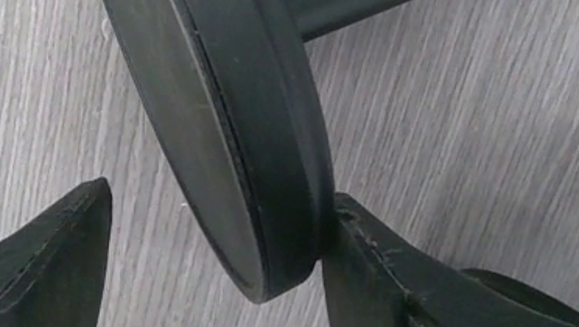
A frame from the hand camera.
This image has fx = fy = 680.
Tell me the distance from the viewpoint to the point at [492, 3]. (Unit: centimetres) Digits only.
22.3
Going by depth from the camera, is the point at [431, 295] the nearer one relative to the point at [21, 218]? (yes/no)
Yes
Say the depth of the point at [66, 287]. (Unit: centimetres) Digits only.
10.3
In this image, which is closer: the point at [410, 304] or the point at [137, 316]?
point at [410, 304]
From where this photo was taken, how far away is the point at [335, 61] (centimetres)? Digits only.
21.9
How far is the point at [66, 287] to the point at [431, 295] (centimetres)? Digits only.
5.5
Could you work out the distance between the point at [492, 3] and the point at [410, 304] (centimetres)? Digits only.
16.3
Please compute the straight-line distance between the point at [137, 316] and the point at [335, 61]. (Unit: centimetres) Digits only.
11.2
